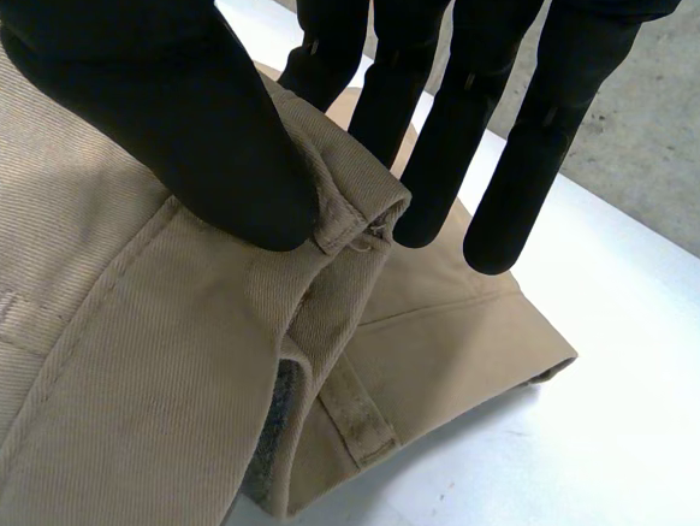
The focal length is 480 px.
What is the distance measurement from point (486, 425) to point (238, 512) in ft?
0.357

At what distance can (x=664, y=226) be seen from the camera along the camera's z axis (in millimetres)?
546

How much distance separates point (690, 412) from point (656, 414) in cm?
3.6

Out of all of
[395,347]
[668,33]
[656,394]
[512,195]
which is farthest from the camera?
[668,33]

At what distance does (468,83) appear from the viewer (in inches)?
5.32

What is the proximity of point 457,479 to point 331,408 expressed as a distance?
56 millimetres

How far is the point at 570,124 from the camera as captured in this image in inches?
5.04

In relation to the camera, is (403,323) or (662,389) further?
(662,389)

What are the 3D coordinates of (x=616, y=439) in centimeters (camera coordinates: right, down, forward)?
(12.6, 8.4, 22.6)

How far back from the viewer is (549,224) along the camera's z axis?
0.428m

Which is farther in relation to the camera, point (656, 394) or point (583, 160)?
point (583, 160)

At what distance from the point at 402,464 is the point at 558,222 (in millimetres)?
346

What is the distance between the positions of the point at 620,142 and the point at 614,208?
76 millimetres

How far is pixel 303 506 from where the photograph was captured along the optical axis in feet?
0.453

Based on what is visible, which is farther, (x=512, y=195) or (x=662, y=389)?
(x=662, y=389)

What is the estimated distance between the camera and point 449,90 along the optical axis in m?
0.138

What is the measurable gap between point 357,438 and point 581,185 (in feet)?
1.735

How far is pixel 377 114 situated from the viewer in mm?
147

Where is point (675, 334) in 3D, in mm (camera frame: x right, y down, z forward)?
(241, 53, 351)

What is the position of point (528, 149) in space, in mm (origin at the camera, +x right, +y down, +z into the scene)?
(49, -31, 130)

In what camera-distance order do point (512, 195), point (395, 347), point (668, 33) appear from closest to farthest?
1. point (512, 195)
2. point (395, 347)
3. point (668, 33)

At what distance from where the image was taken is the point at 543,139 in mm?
128

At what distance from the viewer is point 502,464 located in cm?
18.5
